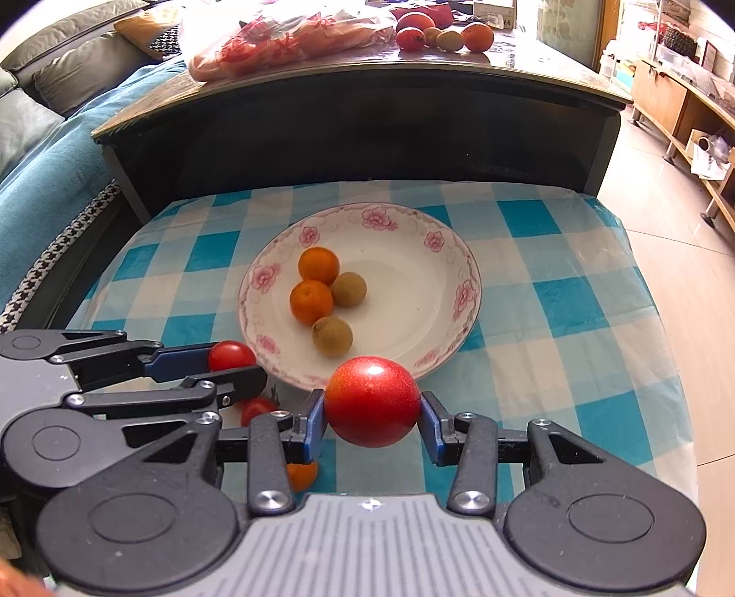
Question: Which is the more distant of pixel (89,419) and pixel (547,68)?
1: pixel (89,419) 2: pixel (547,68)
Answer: 2

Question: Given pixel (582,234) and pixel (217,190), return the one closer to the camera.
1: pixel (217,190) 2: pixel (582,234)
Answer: 2

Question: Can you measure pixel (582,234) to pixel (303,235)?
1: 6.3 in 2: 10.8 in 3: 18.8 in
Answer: 2

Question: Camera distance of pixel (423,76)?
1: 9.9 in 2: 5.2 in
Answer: 1

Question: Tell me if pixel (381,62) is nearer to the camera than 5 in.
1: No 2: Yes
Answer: 1

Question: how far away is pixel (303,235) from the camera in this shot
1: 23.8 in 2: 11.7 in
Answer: 2

